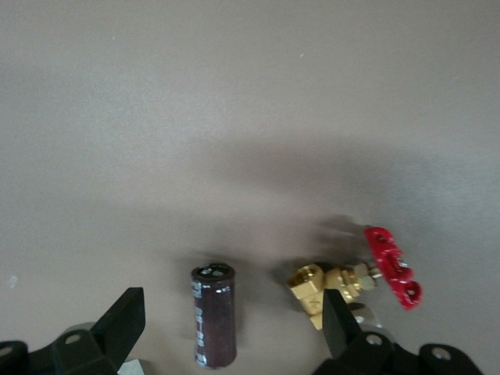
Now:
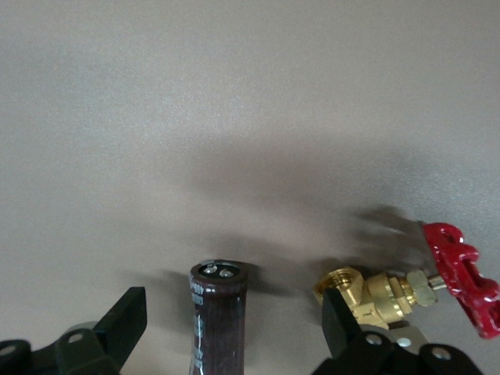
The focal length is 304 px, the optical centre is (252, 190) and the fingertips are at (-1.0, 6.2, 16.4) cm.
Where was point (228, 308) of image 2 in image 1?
[221, 300]
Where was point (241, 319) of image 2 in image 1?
[231, 308]
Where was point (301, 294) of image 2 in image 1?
[278, 286]
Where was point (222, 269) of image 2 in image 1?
[215, 270]
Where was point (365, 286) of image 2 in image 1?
[323, 278]
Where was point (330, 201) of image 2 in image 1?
[298, 213]
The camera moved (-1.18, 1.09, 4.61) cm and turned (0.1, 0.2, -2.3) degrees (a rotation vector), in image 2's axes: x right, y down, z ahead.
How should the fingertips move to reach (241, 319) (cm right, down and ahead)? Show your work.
Match in image 1: (231, 308)
Lens distortion: small
Corrected for the turn = (231, 308) rotated by (-0.1, -0.2, 2.3) degrees = (225, 308)
Shift in x = 225 - 241 = -16 px
Pixels from centre = 225 - 252 = -27 px
Depth = (focal length * move right - pixels from centre * move ahead) / shift = (304 * (-1.18) - (-27) * 4.61) / (-16) = (-358.72 - (-124.47)) / (-16) = -234.25 / (-16) = 14.6 cm
Right of the camera = (x - centre x) * depth / focal length = (241 - 252) * 14.6 / 304 = -0.5 cm
Down from the camera = (y - centre y) * depth / focal length = (319 - 190) * 14.6 / 304 = 6.2 cm
From the fingertips = (right, down, depth) - fingertips = (-0.5, 6.2, 14.6) - (-1.0, 6.2, 16.4) = (0.5, 0.0, -1.8) cm
Is that point where the fingertips would close? yes
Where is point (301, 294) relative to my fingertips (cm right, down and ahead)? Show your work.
Match in image 1: (278, 286)
Lens distortion: small
Corrected for the turn = (278, 286) rotated by (-0.1, -0.2, 2.3) degrees = (273, 288)
Shift in x = 273 - 301 = -28 px
Pixels from centre = 273 - 252 = 21 px
Depth = (focal length * move right - pixels from centre * move ahead) / shift = (304 * (-1.18) - 21 * 4.61) / (-28) = (-358.72 - 96.81) / (-28) = -455.53 / (-28) = 16.3 cm
Right of the camera = (x - centre x) * depth / focal length = (301 - 252) * 16.3 / 304 = 2.6 cm
Down from the camera = (y - centre y) * depth / focal length = (294 - 190) * 16.3 / 304 = 5.6 cm
From the fingertips = (right, down, depth) - fingertips = (2.6, 5.6, 16.3) - (-1.0, 6.2, 16.4) = (3.6, -0.6, -0.1) cm
Is that point where the fingertips would close? maybe
